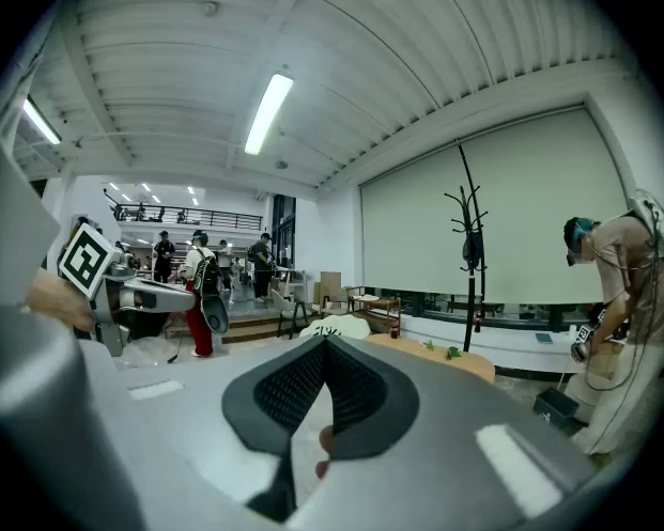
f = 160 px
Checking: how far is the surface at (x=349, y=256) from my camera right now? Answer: 268 cm
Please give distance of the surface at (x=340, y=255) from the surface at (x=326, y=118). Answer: 210 cm
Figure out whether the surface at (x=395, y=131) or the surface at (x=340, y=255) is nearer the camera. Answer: the surface at (x=395, y=131)
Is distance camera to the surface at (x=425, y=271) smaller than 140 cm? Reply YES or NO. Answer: NO
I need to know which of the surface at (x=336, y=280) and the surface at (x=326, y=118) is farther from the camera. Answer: the surface at (x=336, y=280)
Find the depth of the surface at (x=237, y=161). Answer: 217 cm
